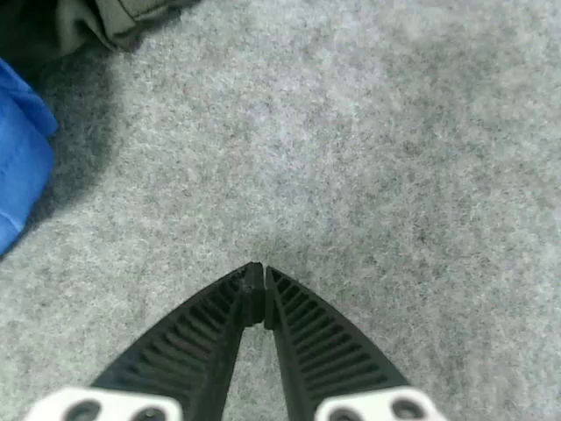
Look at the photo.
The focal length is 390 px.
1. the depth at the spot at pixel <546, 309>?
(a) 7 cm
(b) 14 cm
(b)
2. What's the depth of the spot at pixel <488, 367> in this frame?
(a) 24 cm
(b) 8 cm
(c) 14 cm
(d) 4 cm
(c)
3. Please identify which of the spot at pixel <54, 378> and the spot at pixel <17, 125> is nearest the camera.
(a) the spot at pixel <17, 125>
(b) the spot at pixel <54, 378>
(a)
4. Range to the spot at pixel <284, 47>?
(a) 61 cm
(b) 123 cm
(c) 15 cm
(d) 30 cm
(c)
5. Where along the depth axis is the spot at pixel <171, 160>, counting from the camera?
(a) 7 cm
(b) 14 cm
(b)
